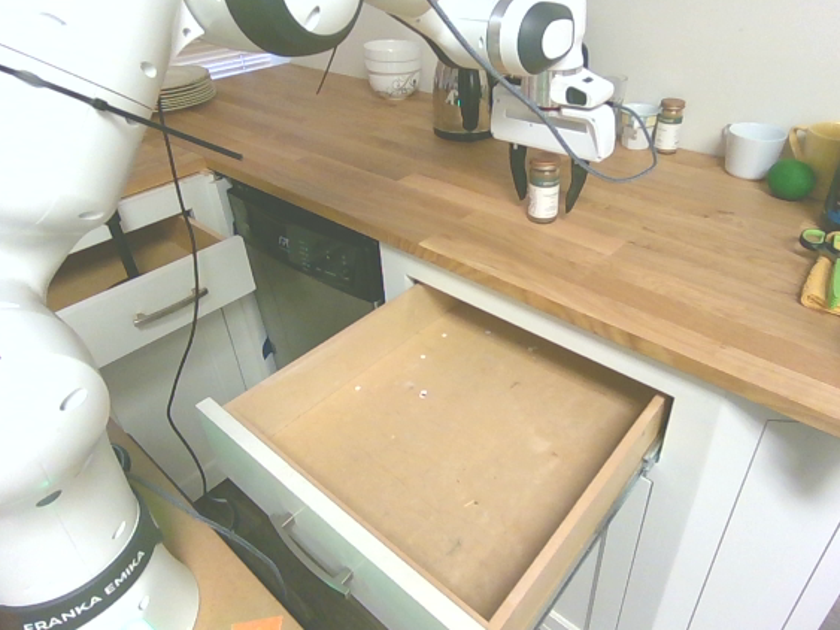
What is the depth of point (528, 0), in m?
0.69
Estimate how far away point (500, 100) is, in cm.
88.6
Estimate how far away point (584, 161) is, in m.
0.85
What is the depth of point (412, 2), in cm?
54.0
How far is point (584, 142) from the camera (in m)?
0.83
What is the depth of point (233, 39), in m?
0.42
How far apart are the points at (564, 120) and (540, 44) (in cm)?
15.8
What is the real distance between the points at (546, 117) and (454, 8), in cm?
20.7
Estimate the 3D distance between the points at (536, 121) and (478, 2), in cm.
20.0
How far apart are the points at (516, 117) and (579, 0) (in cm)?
18.8
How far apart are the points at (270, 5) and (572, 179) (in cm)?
58.6
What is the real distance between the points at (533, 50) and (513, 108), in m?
0.18
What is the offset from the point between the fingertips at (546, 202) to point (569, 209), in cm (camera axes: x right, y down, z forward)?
3.0, 1.6, -3.5
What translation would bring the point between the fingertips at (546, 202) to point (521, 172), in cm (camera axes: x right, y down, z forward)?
-4.2, -4.7, -0.8
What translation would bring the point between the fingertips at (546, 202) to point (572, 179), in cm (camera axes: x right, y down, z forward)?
2.9, -2.6, -6.3
